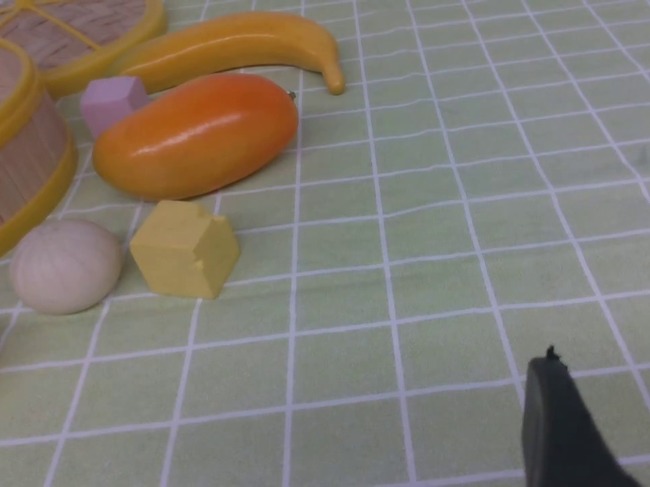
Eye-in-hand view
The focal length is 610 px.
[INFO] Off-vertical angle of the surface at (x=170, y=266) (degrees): 2 deg
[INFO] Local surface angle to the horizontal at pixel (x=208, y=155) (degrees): 73 deg
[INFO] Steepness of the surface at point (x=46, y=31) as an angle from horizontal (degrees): 9 deg
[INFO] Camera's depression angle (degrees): 42 deg
